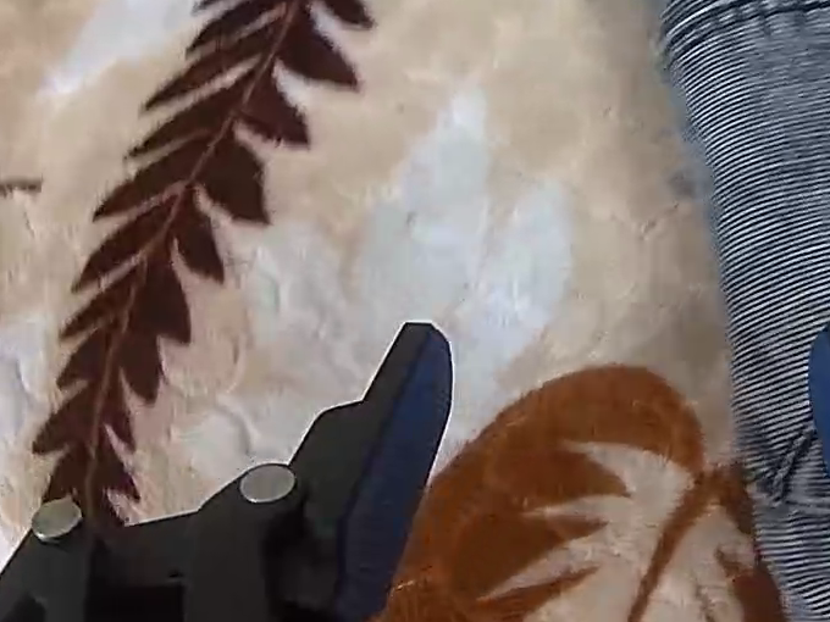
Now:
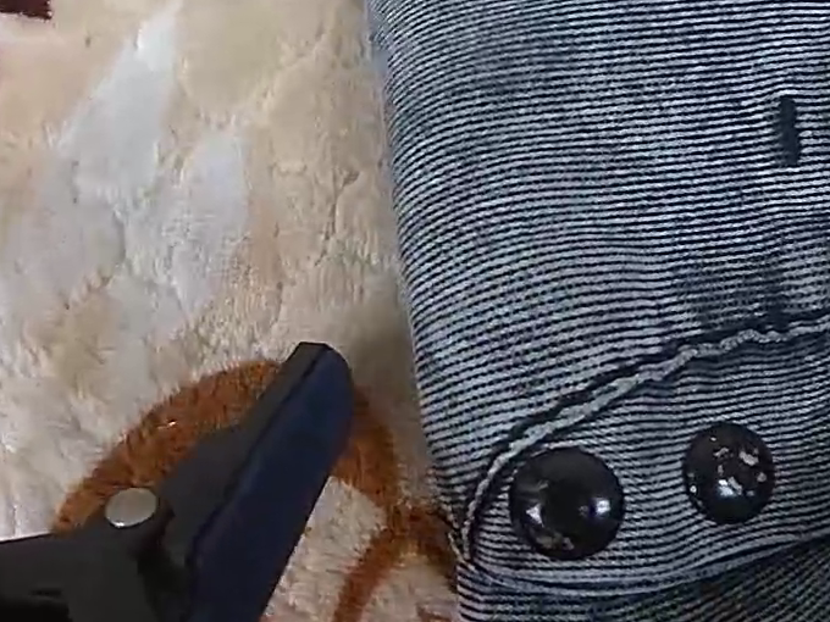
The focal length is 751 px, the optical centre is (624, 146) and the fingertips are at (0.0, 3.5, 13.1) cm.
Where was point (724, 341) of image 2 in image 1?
out of view
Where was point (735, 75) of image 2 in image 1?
out of view
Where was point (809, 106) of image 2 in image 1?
out of view
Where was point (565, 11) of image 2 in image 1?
out of view
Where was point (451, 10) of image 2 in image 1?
[758, 111]
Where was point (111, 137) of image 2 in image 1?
[441, 191]
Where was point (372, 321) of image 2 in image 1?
[679, 332]
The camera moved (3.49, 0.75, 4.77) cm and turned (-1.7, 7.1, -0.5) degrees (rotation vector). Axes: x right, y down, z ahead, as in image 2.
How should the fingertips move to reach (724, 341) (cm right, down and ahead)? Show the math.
Same point in image 1: out of view, so can't triangulate
Depth ≈ 9.8 cm
Right of the camera = (x − centre x) × depth ÷ focal length = (724 − 624) × 9.8 ÷ 751 = 1.3 cm
Down from the camera = (y − centre y) × depth ÷ focal length = (341 − 146) × 9.8 ÷ 751 = 2.5 cm
Offset = (right, down, depth) − fingertips = (1.3, 2.5, 9.8) − (0.0, 3.5, 13.1) = (1.3, -1.0, -3.3) cm
If I closed now, would that point be between the fingertips? maybe
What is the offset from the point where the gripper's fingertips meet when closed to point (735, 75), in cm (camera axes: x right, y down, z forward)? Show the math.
Same point in image 1: out of view, so can't triangulate
Depth ≈ 11.2 cm
Right of the camera = (x − centre x) × depth ÷ focal length = (735 − 624) × 11.2 ÷ 751 = 1.7 cm
Down from the camera = (y − centre y) × depth ÷ focal length = (75 − 146) × 11.2 ÷ 751 = -1.1 cm
Offset = (right, down, depth) − fingertips = (1.7, -1.1, 11.2) − (0.0, 3.5, 13.1) = (1.7, -4.6, -1.9) cm
If I closed now, would that point be between the fingertips? no
